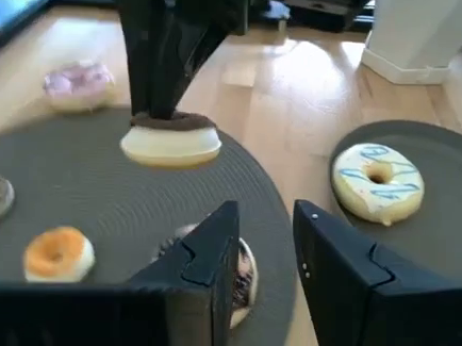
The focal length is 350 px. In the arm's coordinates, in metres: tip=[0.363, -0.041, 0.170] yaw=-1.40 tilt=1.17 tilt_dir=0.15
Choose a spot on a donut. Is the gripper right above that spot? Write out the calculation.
Donut: at (378, 185)
Spot straight below the gripper: below the picture
Offset right in the picture ~ 0.124 m
Offset up in the picture ~ 0.143 m
Picture right, in the arm's axes = (cos(yaw), sin(yaw)) = (cos(-1.40), sin(-1.40)) = (0.170, -0.985)
Picture up, in the arm's axes = (-sin(yaw), cos(yaw)) = (0.985, 0.170)
Move = offset right * picture right + offset up * picture up = 0.124 * (0.170, -0.985) + 0.143 * (0.985, 0.170) = (0.162, -0.098) m
Goal = tip + move = (0.363, -0.041) + (0.162, -0.098) = (0.525, -0.139) m
Length of the move = sqrt(0.162**2 + (-0.098)**2) = 0.189 m
Lined up (within 0.02 m)? 0.189 >= 0.02, so no
